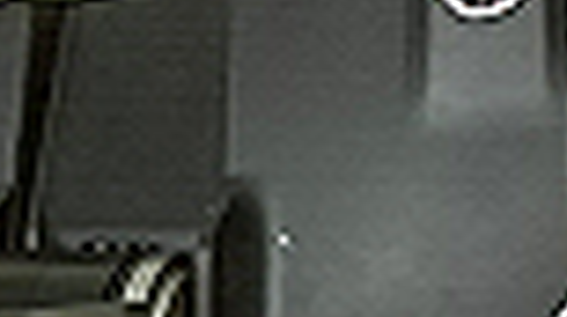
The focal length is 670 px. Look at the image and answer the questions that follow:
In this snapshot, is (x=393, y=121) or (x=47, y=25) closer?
(x=393, y=121)

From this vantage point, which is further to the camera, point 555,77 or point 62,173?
point 62,173

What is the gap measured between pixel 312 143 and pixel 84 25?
10.54 inches

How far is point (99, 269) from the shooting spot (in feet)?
1.335

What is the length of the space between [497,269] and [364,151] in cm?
10.9

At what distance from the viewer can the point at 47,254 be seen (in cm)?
43.5

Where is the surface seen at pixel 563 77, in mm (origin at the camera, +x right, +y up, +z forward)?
(164, 47, 431)

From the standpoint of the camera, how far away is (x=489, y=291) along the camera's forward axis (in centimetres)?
41.6

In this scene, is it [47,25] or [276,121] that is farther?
[47,25]

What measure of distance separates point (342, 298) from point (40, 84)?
0.325 meters

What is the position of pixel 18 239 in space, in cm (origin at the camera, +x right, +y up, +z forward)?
(-22.2, -6.7, 53.1)

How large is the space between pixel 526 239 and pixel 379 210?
87 millimetres

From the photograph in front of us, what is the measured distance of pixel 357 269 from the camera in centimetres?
43.7

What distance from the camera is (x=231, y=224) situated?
1.514ft

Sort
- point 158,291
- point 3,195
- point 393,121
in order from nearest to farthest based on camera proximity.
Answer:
point 158,291
point 393,121
point 3,195

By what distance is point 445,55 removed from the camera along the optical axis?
0.452 m

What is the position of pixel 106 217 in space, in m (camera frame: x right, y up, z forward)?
(-0.145, -0.048, 0.532)

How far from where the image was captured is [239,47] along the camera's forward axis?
0.496 meters

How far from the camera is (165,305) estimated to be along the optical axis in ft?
1.298

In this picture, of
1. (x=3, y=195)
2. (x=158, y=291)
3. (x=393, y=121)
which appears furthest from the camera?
(x=3, y=195)

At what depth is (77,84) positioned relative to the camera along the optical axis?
581 millimetres

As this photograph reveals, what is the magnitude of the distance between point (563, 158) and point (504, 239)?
58 mm

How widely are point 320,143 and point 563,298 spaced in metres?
0.173
